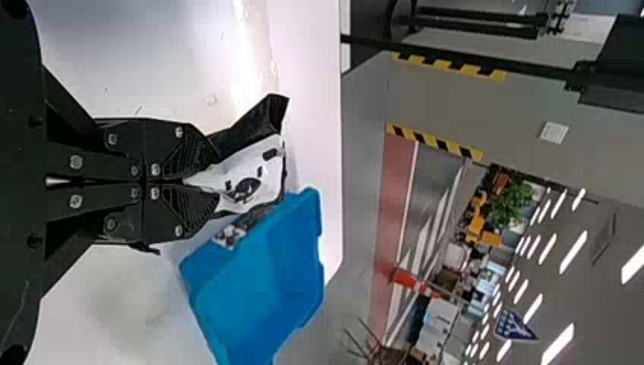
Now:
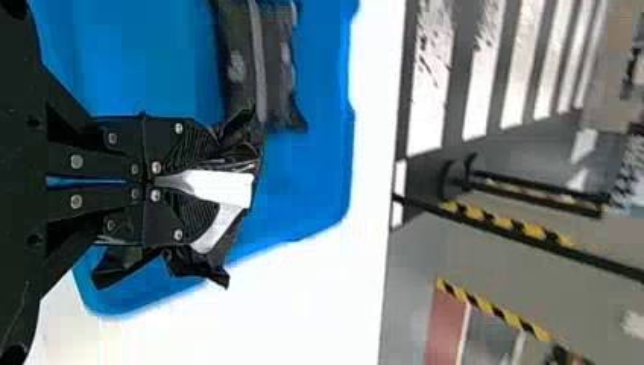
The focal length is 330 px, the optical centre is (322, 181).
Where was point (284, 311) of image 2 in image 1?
[244, 82]
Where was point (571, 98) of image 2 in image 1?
out of view
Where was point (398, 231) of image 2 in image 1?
[348, 75]
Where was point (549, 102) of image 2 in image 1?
out of view
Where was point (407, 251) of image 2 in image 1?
[358, 98]
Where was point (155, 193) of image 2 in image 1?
moved
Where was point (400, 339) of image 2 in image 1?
[358, 183]
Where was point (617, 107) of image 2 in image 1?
out of view
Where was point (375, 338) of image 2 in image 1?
[338, 132]
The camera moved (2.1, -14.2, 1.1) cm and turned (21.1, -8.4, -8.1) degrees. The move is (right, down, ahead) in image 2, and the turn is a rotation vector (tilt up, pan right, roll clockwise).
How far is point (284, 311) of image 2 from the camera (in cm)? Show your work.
In image 1: (244, 82)
Lens distortion: small
Without the rotation = (244, 82) rotated by (-21.1, 8.4, 8.1) degrees = (302, 201)
Shift in y = 201 - 311 = -110 px
Pixels from centre = 201 - 181 = 20 px
Depth = (focal length * move down - pixels from centre * move ahead) / shift = (330 * (-14.2) - 20 * 1.1) / (-110) = (-4686 - 22) / (-110) = -4708 / (-110) = 42.8 cm
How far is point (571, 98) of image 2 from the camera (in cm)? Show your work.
In image 1: out of view, so can't triangulate
Depth by eye: about 444.4 cm
